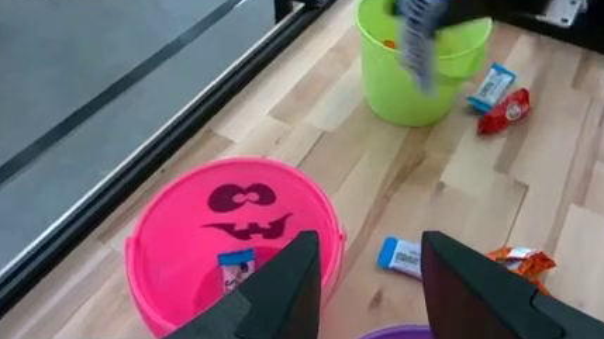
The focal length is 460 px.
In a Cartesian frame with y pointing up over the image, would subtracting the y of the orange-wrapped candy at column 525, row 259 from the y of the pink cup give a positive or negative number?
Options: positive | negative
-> positive
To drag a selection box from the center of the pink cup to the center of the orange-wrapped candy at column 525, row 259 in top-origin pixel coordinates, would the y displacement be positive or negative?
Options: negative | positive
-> positive
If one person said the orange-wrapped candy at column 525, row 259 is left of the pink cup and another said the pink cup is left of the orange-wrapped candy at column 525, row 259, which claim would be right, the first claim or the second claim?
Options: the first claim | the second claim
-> the second claim
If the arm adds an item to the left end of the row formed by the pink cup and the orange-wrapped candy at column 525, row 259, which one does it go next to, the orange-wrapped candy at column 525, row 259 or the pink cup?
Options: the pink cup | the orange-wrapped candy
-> the pink cup
